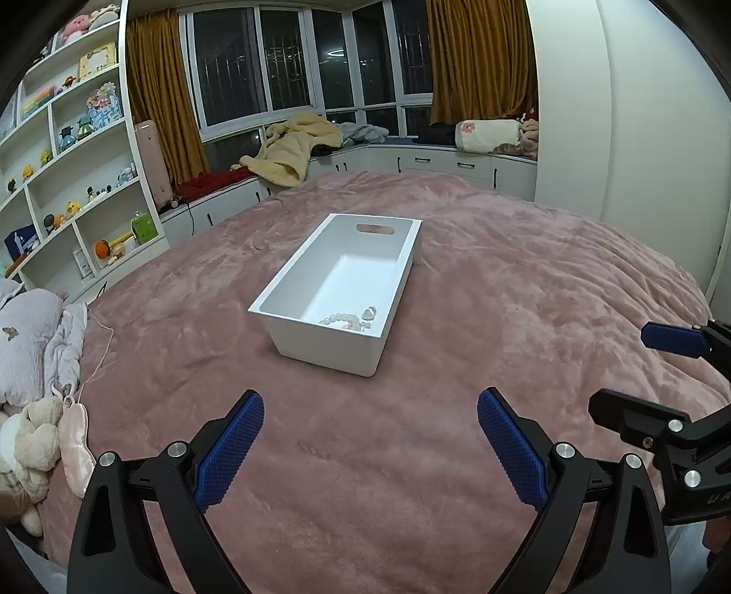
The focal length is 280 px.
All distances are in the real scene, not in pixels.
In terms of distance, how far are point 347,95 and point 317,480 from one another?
328.2 cm

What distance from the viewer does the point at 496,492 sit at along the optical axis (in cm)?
24.1

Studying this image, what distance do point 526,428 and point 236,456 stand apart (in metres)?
0.105

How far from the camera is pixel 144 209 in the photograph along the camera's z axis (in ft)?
2.866

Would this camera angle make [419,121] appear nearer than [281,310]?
No

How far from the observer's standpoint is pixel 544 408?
302mm

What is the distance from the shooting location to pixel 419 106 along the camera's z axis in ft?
6.891

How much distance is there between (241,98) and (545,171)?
2.268 meters

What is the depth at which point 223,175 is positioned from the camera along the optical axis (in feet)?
4.764

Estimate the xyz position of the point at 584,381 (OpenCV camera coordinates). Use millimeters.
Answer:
(313, 97, 310)

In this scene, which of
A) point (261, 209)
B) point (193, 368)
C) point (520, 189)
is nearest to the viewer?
point (193, 368)

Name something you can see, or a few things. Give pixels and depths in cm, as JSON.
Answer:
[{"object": "pink blanket", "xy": [411, 457], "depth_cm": 29.4}]

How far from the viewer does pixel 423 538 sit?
22.0 centimetres

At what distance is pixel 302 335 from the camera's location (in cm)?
35.4

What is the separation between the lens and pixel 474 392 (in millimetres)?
343

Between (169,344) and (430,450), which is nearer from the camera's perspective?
(430,450)

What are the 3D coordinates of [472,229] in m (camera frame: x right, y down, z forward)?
(0.268, -0.219, 0.667)
